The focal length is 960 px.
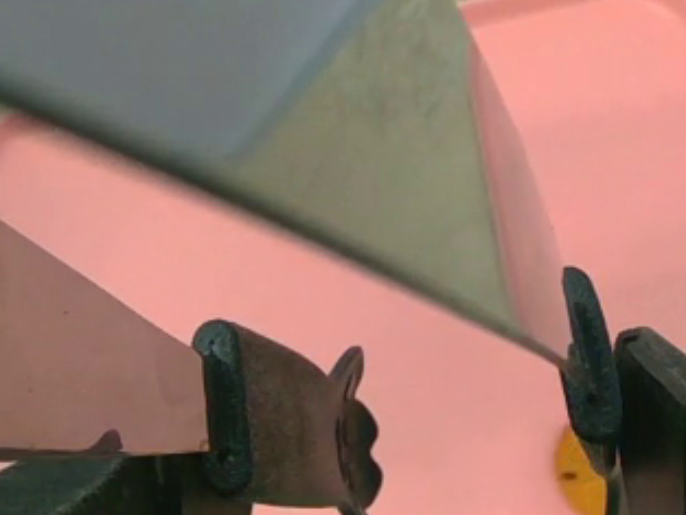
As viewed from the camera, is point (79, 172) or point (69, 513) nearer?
point (69, 513)

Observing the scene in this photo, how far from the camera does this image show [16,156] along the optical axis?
1.332 ft

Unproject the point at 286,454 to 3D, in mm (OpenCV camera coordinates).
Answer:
(-7, 27, 132)

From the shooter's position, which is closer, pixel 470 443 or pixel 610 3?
pixel 470 443

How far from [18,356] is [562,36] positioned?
0.322 metres

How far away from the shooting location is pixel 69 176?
0.394 metres

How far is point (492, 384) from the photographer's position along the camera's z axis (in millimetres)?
315

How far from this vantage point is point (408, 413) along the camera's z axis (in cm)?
31.7

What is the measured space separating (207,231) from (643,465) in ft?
0.866

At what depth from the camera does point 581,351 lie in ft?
0.451

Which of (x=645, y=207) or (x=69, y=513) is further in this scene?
(x=645, y=207)

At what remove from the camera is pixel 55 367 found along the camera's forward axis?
88mm

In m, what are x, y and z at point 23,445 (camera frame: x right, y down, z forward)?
(-0.026, 0.016, 0.082)

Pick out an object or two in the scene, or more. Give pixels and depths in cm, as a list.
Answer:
- pink tray (643,145): 34.0 cm

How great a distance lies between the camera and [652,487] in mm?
117

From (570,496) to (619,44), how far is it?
0.578 feet

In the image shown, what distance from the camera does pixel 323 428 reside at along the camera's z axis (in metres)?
0.147

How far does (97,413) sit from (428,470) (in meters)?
0.227
